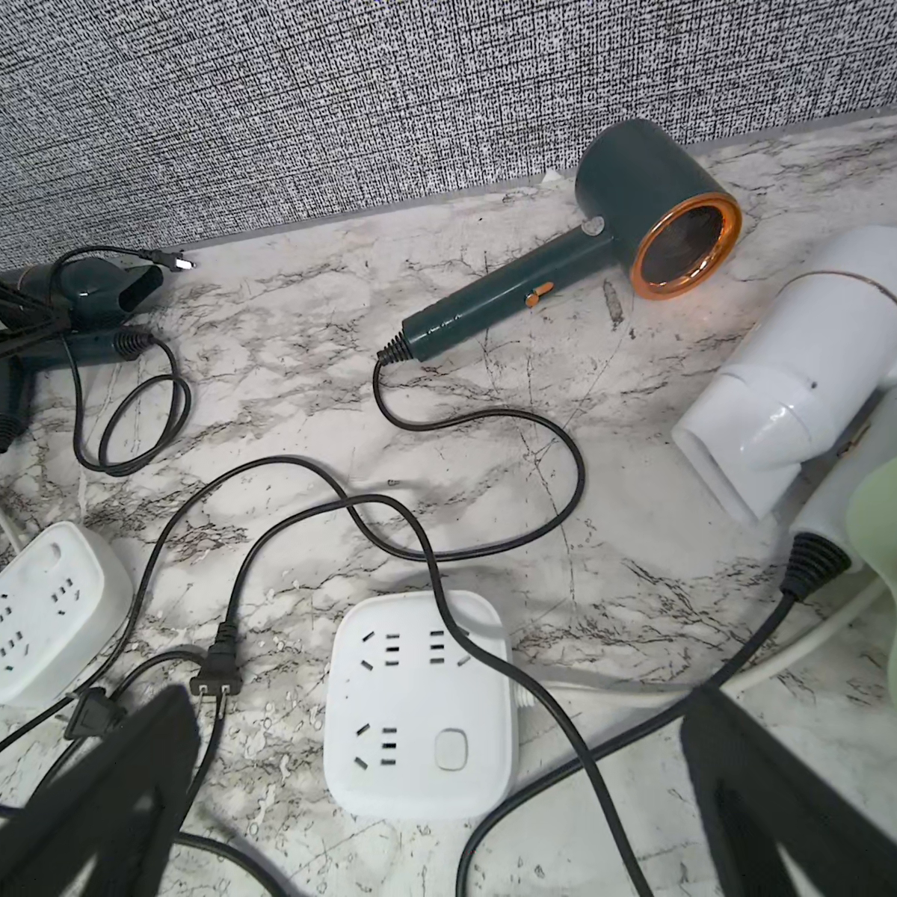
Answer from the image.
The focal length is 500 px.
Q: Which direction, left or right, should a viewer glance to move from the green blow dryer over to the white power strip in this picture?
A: Left
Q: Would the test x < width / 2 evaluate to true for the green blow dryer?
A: No
